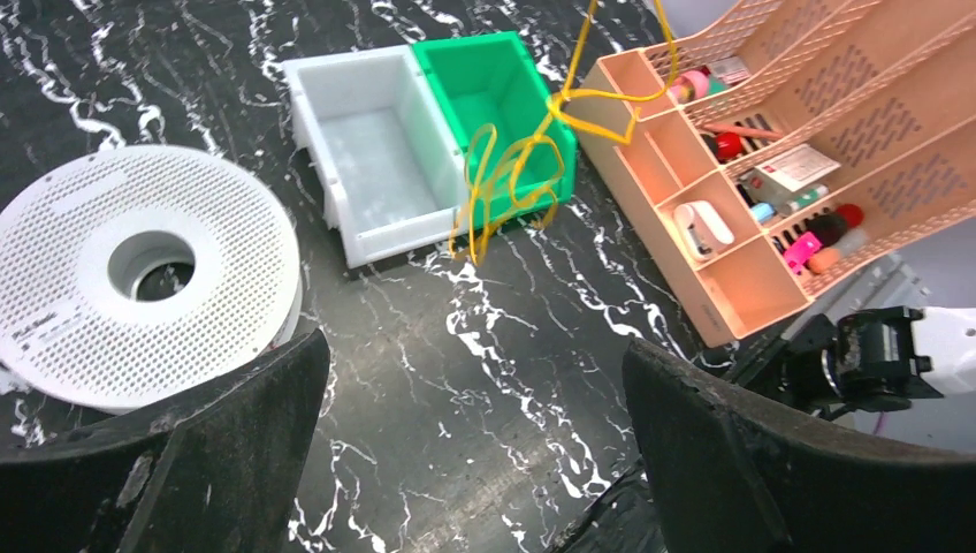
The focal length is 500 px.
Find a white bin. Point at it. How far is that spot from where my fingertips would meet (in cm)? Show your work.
Where the fingertips would meet: pixel (471, 340), depth ≈ 14.9 cm
White bin: pixel (374, 135), depth ≈ 51.5 cm
Forward = object depth - fingertip depth = 51.5 - 14.9 = 36.6 cm
Right of the fingertips ≈ -10.6 cm
Down from the fingertips ≈ -16.9 cm
Distance = sqrt(forward^2 + right^2 + down^2) = sqrt(36.6^2 + (-10.6)^2 + (-16.9)^2) = 41.7 cm
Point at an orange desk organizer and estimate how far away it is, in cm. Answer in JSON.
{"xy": [862, 63], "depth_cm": 59.0}
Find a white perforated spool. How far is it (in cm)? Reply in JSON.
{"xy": [106, 350], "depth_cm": 32.4}
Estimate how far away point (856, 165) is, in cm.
63.6
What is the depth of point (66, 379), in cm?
31.2
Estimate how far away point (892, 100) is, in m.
0.580
